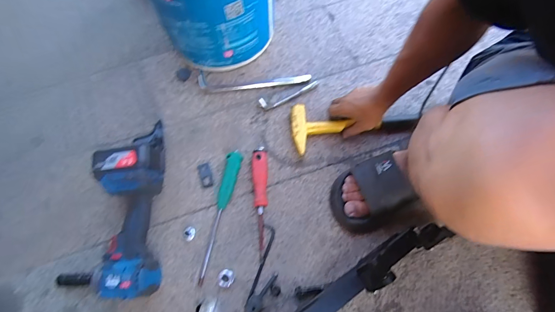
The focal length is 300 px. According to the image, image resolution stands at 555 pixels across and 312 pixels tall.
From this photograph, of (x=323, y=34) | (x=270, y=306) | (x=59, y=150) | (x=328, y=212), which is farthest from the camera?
(x=323, y=34)

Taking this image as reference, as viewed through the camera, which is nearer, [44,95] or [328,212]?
[328,212]

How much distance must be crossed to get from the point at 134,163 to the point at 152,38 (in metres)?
0.374

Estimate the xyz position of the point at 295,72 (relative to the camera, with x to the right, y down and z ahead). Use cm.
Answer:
(4.1, -19.2, 69.2)

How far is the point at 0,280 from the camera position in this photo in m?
0.540

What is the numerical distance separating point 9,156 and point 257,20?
0.585 meters

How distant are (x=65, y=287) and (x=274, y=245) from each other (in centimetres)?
37.5

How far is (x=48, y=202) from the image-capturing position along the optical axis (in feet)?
1.954

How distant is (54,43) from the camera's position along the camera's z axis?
746mm

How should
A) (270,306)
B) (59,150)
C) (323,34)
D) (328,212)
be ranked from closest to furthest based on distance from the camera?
(270,306) < (328,212) < (59,150) < (323,34)

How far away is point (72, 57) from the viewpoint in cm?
72.3

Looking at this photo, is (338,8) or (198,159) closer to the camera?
(198,159)

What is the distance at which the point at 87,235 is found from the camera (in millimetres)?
571

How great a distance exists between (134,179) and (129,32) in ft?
1.421

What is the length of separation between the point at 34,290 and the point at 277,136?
0.521 m

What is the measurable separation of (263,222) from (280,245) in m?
0.050

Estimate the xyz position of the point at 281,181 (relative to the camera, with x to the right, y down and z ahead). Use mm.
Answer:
(8, 50, 599)

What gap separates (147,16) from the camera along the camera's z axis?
74.6 cm

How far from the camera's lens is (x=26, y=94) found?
0.693 metres

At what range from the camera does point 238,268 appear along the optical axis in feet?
1.779

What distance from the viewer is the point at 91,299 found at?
52.9 cm

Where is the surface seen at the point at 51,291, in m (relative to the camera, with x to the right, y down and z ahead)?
(-0.399, 0.239, 0.534)

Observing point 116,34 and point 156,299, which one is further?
point 116,34
